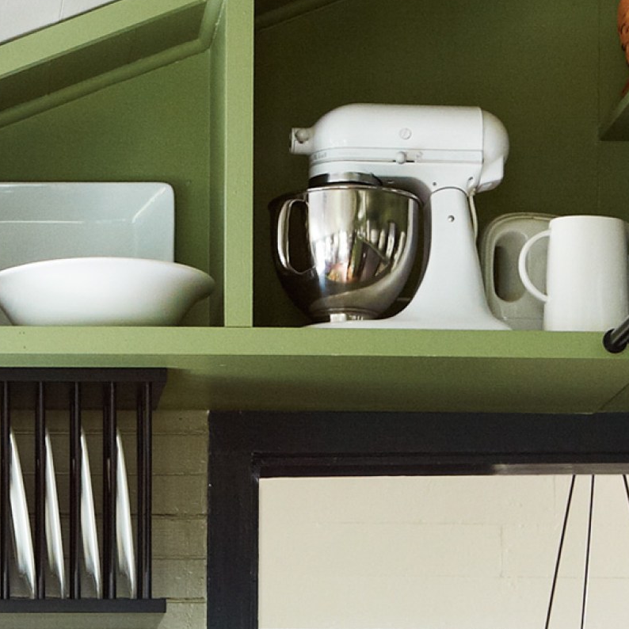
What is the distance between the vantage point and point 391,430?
15.2 ft

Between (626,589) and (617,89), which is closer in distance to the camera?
(617,89)

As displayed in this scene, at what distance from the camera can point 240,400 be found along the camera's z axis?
4.46 meters

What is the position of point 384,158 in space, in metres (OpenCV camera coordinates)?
(0.10, -0.22, 4.33)

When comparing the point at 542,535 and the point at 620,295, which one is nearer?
the point at 620,295

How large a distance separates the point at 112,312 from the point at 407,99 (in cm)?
91

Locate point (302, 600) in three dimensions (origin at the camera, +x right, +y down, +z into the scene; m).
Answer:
(-0.03, 0.78, 8.54)

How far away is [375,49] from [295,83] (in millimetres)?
137

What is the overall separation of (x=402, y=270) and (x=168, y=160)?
52cm

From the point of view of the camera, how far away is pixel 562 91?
4718 mm

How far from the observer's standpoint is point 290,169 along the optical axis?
183 inches

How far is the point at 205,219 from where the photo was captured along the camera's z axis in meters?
4.61

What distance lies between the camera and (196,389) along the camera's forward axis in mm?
4302

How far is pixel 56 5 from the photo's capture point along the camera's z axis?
164 inches

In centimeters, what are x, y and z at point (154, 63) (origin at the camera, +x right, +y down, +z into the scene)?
(-24, -38, 465)

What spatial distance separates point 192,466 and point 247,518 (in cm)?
12

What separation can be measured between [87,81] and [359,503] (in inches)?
163

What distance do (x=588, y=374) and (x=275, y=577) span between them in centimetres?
455

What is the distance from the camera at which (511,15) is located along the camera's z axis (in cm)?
475

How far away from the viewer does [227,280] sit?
4.00 meters
